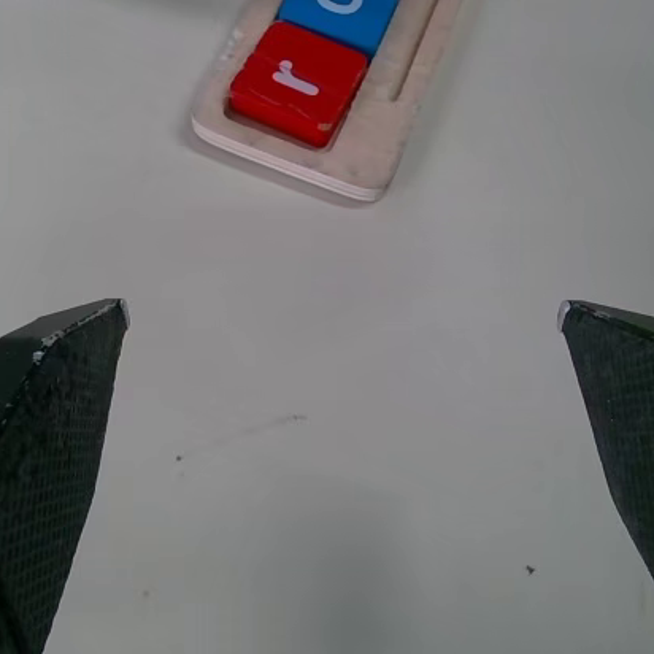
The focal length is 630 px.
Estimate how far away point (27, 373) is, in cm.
6.9
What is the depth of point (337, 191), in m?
0.17
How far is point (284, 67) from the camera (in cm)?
17.2
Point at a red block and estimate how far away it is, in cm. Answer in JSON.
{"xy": [297, 83], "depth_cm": 17.0}
